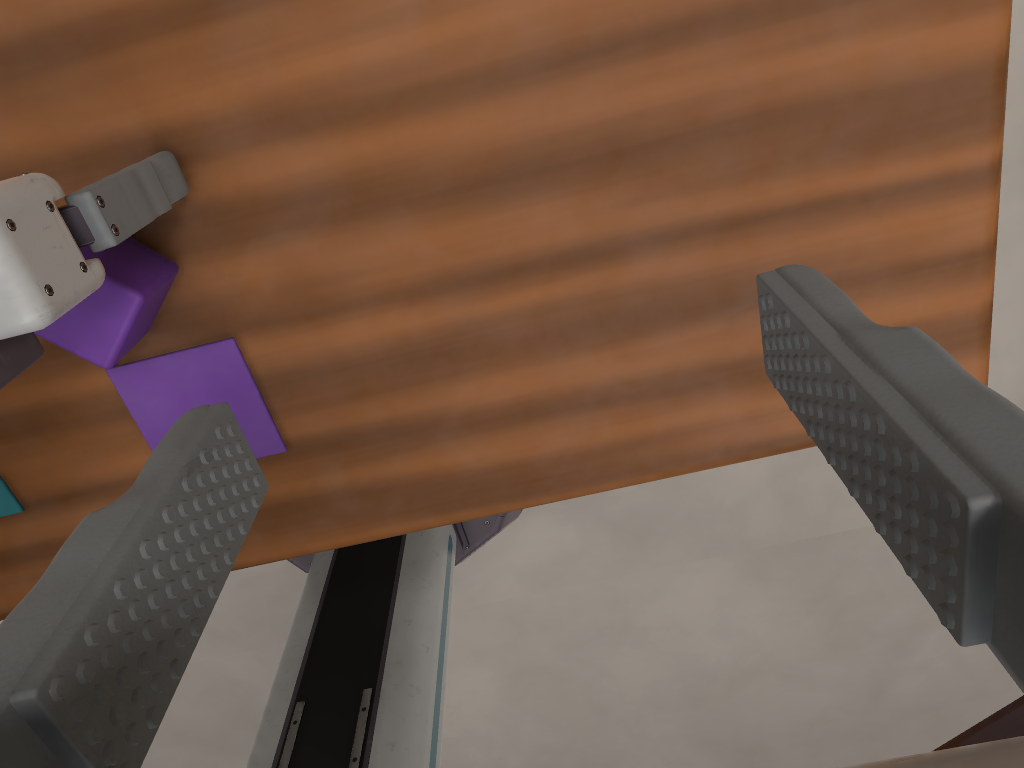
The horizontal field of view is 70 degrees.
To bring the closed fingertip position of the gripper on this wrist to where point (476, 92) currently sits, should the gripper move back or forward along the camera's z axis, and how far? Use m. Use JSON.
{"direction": "forward", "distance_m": 0.213}

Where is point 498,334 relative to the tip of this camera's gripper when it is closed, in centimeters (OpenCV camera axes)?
(-0.5, -2.9, 27.5)

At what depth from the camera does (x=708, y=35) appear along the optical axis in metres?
0.349

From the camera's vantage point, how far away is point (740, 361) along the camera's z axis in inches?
17.01

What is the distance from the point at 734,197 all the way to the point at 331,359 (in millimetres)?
241

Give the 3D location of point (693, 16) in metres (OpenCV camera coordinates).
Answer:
(0.086, -0.173, 0.346)

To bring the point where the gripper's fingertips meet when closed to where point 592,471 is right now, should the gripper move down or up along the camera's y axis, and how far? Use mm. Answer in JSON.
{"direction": "down", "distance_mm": 55}

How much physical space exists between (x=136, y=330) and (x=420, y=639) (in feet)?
2.034

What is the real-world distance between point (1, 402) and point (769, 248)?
0.453m

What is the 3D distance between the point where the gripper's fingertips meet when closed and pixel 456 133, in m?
0.257

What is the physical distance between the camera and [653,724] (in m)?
1.797

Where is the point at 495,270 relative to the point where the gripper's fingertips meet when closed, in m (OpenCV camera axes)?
(-0.006, -0.063, 0.257)

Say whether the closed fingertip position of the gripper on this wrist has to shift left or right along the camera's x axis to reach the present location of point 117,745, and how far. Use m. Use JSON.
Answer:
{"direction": "left", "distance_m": 0.048}

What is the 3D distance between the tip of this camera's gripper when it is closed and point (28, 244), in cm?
20.1

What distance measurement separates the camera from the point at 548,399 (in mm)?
442

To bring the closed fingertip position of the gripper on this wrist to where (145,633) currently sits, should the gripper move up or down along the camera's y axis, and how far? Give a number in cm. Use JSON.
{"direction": "down", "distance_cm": 3.5}

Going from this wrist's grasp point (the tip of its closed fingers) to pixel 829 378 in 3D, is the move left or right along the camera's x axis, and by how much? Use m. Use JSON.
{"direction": "right", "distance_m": 0.050}

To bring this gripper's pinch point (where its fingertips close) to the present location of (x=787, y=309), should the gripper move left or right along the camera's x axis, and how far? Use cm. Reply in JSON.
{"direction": "right", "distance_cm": 4.9}

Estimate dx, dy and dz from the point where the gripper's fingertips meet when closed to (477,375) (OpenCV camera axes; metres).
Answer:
(-0.017, -0.006, 0.287)

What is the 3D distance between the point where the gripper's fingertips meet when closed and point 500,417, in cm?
30.1
